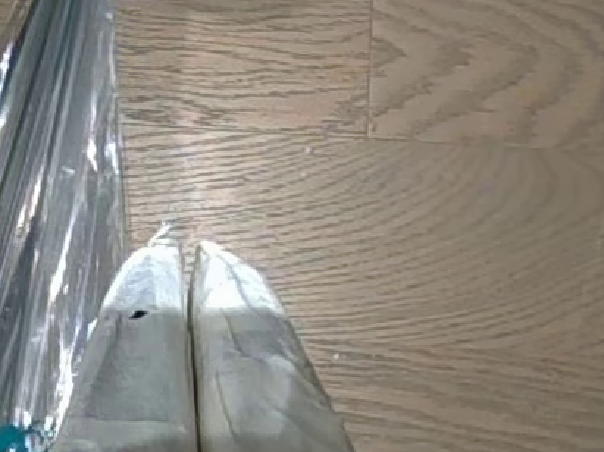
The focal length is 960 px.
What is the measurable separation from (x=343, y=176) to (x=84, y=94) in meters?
0.18

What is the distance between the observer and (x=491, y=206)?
0.66 metres

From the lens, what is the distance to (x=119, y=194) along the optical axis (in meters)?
0.61

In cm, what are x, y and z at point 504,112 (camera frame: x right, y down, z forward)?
(12.7, -7.2, 67.3)

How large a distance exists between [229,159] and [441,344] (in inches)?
7.14

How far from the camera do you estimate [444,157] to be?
661 mm

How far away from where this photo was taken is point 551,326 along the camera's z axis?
655 millimetres

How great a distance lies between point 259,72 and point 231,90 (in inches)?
0.86

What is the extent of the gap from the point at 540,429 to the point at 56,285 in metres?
0.32

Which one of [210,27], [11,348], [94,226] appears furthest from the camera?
[210,27]

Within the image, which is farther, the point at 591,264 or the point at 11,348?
the point at 591,264

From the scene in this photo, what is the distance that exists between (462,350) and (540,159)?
0.14 meters

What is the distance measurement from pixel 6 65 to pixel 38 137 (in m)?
0.06

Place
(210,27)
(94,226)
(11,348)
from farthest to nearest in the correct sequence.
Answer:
(210,27)
(94,226)
(11,348)

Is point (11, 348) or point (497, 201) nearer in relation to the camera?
point (11, 348)

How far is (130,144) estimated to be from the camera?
2.051 ft

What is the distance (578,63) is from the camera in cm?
68.7

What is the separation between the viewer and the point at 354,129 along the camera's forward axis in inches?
25.70

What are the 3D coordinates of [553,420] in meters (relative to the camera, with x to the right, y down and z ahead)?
(0.156, 0.126, 0.646)

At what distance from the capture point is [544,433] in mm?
643

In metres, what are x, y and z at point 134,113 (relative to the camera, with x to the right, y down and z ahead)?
(-0.111, -0.074, 0.628)

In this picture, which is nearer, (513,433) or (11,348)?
(11,348)

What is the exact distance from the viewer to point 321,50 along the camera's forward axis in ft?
2.16
